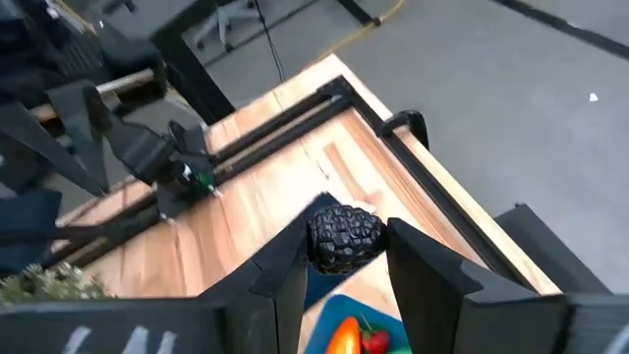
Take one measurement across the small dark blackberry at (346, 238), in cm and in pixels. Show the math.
Physical size ≈ 2.1 cm
Opposite edges: (346, 206), (346, 272)
Apparent size = 272 - 206 = 66 px
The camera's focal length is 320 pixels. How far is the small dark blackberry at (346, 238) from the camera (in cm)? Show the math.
Depth = focal length · physical size / apparent size = 320 · 2.1 / 66 = 10.2 cm
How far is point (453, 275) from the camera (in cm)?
6.6
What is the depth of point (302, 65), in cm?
222.6
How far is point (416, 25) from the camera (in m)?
2.060
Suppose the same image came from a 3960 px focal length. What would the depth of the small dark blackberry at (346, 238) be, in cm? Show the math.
Depth = focal length · physical size / apparent size = 3960 · 2.1 / 66 = 126.0 cm
